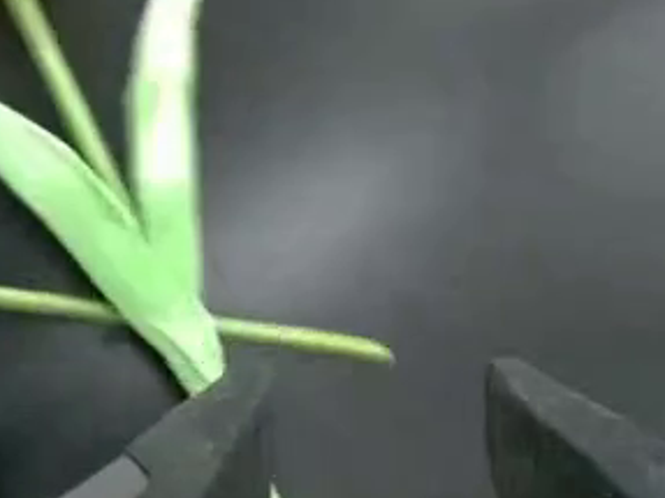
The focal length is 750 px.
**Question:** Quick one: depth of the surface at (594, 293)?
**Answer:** 241 millimetres

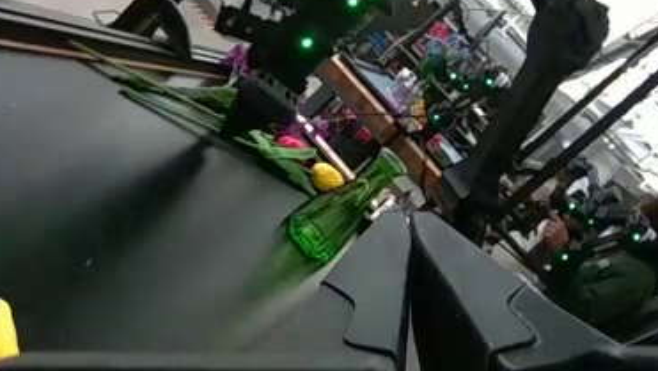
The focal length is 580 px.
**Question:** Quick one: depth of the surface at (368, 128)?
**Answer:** 1872 millimetres

